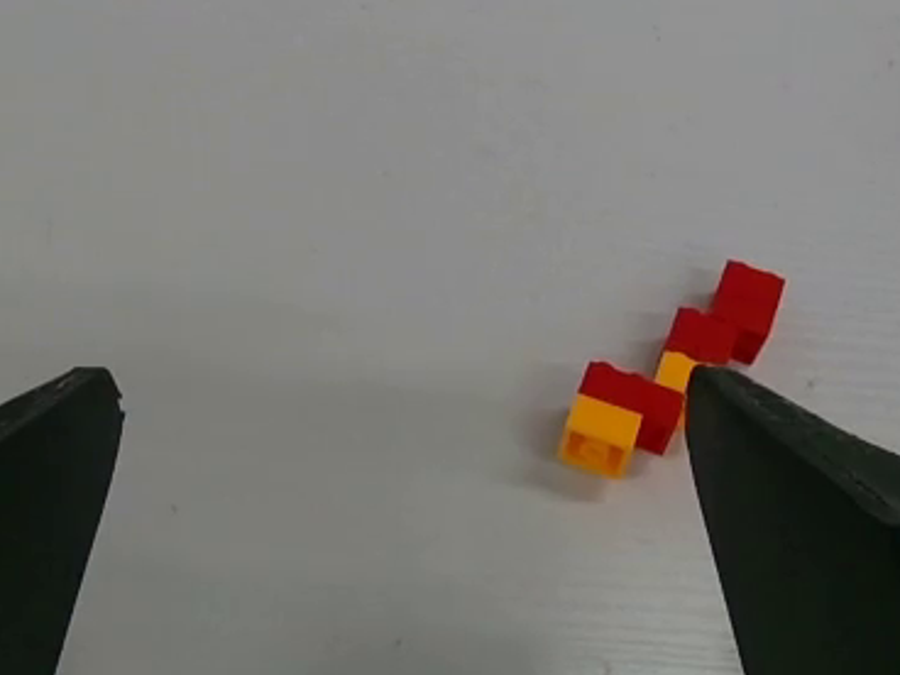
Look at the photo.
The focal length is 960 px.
To push the orange-yellow brick at pixel (602, 429) off the nearer of the photo's left and right edges, which side of it do I poke, left or right? Format: JSON
Answer:
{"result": "left"}
Which side of the photo, bottom or top, should a crop start from so that the red lego at pixel (749, 292) disappears before the orange-yellow brick at pixel (602, 429)? Format: JSON
Answer:
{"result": "top"}
Would a gripper entering from the left border of the photo reach the red lego at pixel (749, 292) sooner than one entering from the right border? Format: JSON
Answer:
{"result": "no"}
True or false: from the camera, it is false that the orange-yellow brick at pixel (602, 429) is right of the red lego at pixel (749, 292)? Format: JSON
Answer:
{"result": "true"}
